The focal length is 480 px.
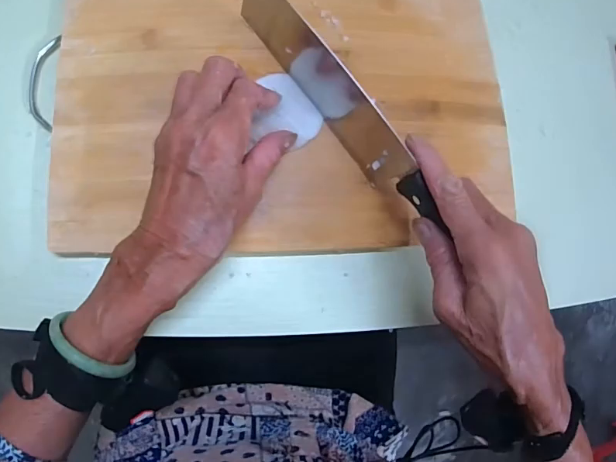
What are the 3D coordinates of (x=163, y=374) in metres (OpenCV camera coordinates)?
(-0.101, 0.105, 0.324)

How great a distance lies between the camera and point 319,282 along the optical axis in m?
0.370

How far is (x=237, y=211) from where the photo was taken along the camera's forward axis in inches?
11.56

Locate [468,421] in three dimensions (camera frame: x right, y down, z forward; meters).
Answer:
(0.134, 0.153, 0.350)

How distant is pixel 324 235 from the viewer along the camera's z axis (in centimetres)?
35.4

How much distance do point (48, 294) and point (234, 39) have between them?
0.820ft

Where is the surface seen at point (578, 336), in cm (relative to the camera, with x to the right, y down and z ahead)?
(87.2, 34.1, 132.1)

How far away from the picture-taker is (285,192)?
1.164 feet

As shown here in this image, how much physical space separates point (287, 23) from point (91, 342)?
28.0 centimetres

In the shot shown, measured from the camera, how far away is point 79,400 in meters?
0.283

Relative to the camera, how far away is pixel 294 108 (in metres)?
0.352

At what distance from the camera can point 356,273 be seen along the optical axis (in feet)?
1.236

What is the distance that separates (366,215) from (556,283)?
20.2 cm

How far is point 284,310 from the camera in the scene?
36.0cm

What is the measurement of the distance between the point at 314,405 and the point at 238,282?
0.208 m

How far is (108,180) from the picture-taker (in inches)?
12.87
